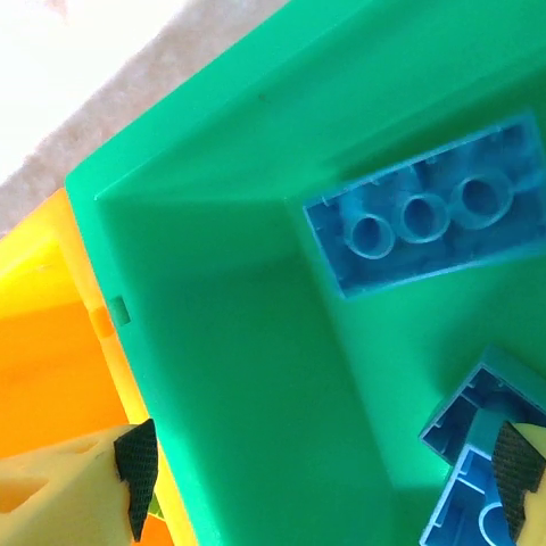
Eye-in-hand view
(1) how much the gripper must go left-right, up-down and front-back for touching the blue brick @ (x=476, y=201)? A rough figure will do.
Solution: 0.04 meters to the right; 0.04 meters up; 0.04 meters forward.
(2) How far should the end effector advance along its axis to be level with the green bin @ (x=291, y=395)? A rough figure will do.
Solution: 0.04 meters.
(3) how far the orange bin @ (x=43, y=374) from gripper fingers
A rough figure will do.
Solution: 0.16 meters.
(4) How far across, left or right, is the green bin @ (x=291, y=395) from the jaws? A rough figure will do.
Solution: 0.01 meters to the left.
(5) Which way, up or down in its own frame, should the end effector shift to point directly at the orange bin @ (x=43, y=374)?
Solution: Down.
